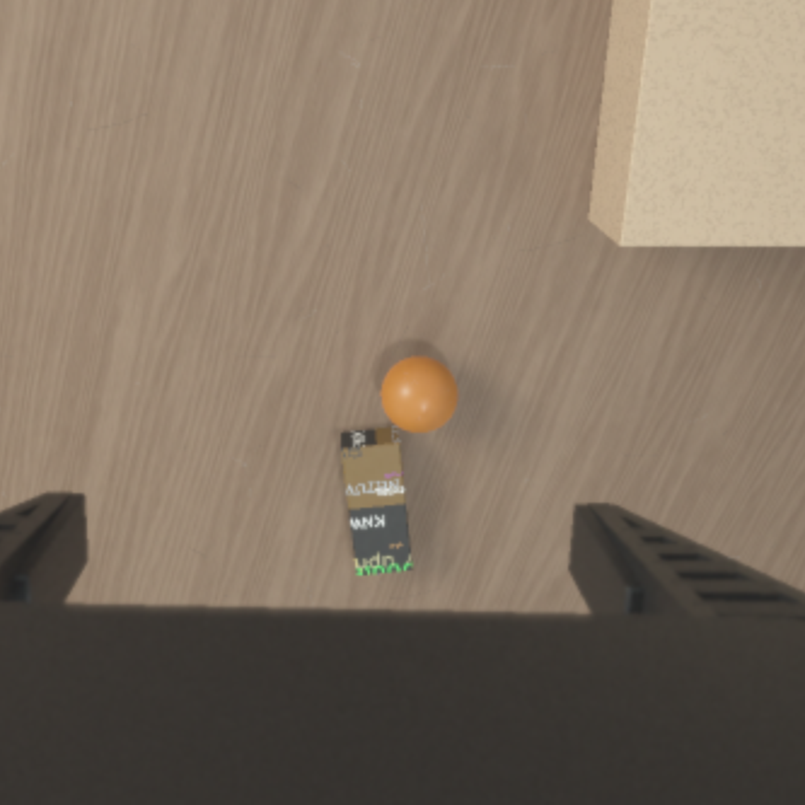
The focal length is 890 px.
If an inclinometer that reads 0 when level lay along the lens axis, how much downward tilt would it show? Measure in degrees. 64
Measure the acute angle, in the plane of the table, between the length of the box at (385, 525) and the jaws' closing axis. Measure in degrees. 82
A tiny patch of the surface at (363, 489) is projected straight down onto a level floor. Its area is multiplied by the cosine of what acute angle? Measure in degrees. 0
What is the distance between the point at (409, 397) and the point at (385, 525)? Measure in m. 0.08
